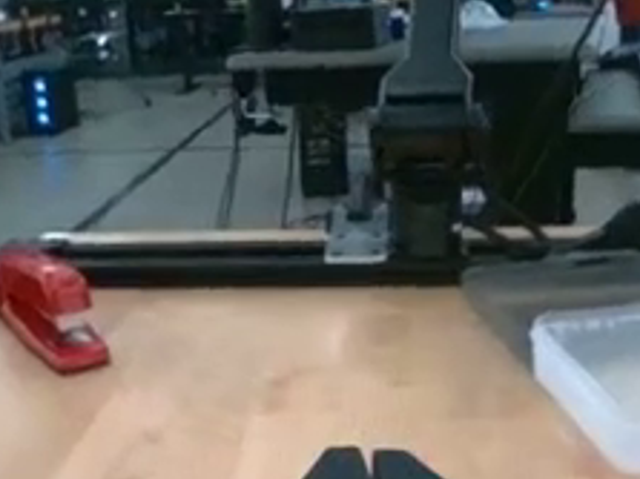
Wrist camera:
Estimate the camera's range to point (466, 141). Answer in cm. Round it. 73 cm
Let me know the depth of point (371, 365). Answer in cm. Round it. 60 cm
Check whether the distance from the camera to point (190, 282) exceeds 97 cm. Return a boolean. false
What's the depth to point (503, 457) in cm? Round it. 48 cm
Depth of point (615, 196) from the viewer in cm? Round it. 111 cm
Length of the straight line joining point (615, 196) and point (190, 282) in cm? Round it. 58 cm
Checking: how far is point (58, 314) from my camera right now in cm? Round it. 61 cm
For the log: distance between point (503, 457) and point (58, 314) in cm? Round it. 30 cm
